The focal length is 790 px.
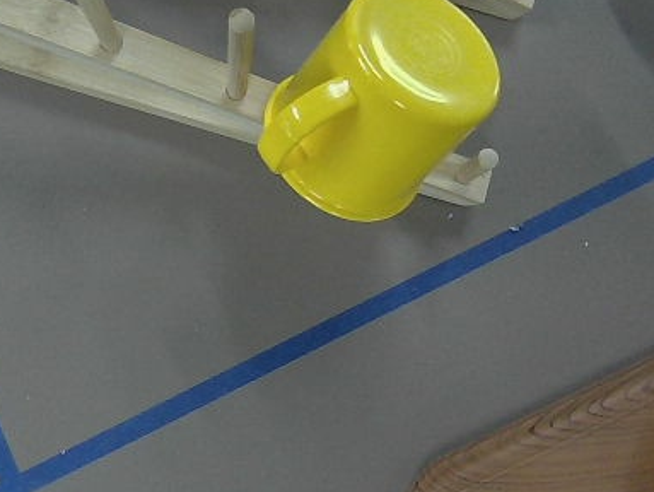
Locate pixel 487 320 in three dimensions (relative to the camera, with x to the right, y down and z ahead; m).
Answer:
(0.076, 0.035, 0.391)

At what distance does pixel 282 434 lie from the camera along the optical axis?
373mm

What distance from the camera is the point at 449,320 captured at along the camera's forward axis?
0.39m

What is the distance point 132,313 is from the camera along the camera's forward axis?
370 millimetres

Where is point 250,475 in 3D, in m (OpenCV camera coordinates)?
(-0.036, 0.105, 0.370)

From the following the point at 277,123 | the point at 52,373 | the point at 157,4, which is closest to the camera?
the point at 277,123

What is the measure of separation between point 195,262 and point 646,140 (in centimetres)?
23.2

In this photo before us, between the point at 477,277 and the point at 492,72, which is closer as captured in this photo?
the point at 492,72

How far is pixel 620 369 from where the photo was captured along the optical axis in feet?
1.30

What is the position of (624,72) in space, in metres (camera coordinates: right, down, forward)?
(0.150, -0.088, 0.414)

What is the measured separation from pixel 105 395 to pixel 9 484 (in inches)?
2.27

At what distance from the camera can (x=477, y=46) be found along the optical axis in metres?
0.31

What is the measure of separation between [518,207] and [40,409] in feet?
0.81

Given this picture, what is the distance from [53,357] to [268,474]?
0.11 meters

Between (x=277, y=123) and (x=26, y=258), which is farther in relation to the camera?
(x=26, y=258)

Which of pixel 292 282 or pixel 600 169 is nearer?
pixel 292 282

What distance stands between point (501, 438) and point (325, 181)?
0.494ft

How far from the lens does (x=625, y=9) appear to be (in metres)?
0.42

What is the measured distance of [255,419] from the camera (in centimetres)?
37.3

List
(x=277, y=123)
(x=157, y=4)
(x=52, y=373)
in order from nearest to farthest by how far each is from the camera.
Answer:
(x=277, y=123)
(x=52, y=373)
(x=157, y=4)

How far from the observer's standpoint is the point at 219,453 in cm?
36.9

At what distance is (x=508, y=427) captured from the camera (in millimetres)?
381

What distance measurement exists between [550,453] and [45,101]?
288mm
